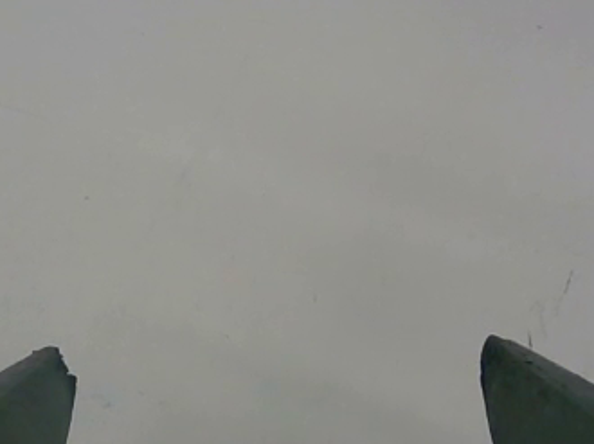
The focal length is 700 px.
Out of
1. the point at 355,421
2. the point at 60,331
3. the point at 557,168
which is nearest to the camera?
the point at 355,421

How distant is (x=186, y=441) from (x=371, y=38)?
0.28 m

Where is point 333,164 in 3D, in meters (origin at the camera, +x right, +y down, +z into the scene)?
(0.022, -0.034, 0.422)

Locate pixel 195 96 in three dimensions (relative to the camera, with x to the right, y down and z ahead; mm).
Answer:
(-64, -78, 447)

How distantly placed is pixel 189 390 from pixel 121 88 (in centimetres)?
20.1

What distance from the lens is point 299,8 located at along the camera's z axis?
474 mm

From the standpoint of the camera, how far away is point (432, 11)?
0.47 meters

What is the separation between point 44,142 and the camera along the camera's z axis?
0.44m

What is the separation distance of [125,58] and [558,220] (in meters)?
0.29

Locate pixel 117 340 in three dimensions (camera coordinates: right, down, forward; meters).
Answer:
(-0.098, 0.065, 0.379)

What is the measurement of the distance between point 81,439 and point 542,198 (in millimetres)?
288

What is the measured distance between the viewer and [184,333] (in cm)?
38.0

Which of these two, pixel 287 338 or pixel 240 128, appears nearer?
pixel 287 338

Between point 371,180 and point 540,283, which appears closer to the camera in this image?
point 540,283

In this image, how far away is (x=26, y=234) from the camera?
409 mm

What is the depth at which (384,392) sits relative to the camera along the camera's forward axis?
0.36m

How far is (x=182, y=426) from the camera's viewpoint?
1.174 ft

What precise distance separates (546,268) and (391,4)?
0.20 metres

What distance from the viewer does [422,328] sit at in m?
0.38

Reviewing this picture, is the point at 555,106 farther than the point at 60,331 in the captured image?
Yes

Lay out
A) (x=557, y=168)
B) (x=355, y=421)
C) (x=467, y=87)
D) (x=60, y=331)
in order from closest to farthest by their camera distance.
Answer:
(x=355, y=421) → (x=60, y=331) → (x=557, y=168) → (x=467, y=87)

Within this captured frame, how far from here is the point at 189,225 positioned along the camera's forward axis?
0.41 meters

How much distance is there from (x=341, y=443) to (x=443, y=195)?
154 millimetres
